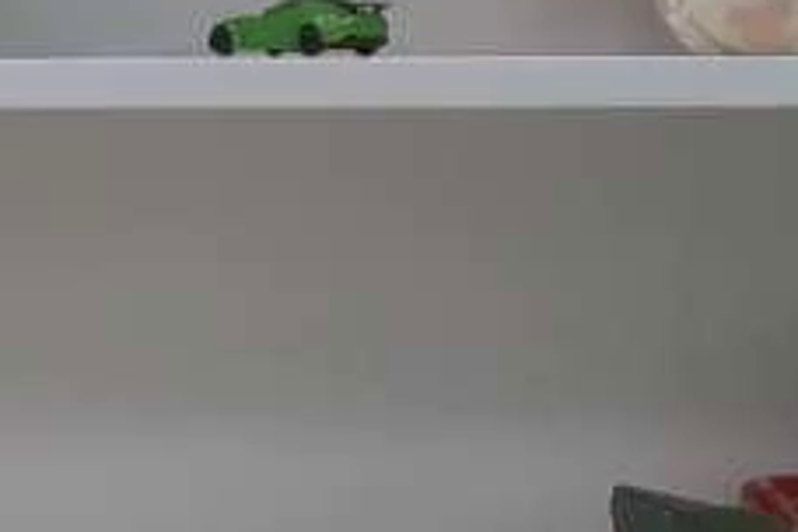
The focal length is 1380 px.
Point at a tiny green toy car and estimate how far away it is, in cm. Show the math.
Location: (313, 22)
Endpoints: (215, 24), (386, 24)
Span in the image = 386 - 215 = 171 px
Physical span ≈ 7.5 cm
Distance = focal length * physical span / span in the image = 1380 * 7.5 / 171 = 60.5 cm
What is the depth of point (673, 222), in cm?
74.2
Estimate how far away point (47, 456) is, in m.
0.766
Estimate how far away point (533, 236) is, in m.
0.745
